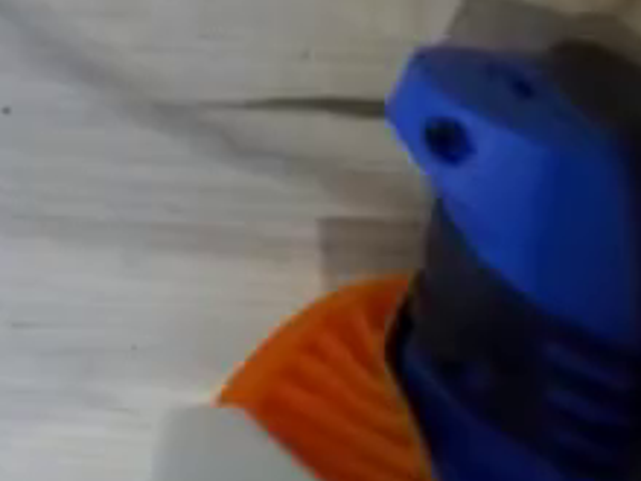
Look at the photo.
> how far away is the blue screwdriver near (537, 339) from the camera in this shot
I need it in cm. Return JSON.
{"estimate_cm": 17.0}
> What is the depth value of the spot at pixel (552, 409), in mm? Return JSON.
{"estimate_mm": 174}
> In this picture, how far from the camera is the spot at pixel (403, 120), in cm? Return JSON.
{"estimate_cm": 17.0}
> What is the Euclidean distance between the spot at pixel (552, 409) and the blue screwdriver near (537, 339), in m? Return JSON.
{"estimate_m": 0.013}
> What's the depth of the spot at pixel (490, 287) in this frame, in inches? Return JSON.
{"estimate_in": 6.7}
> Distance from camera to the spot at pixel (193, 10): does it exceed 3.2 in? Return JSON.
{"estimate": true}
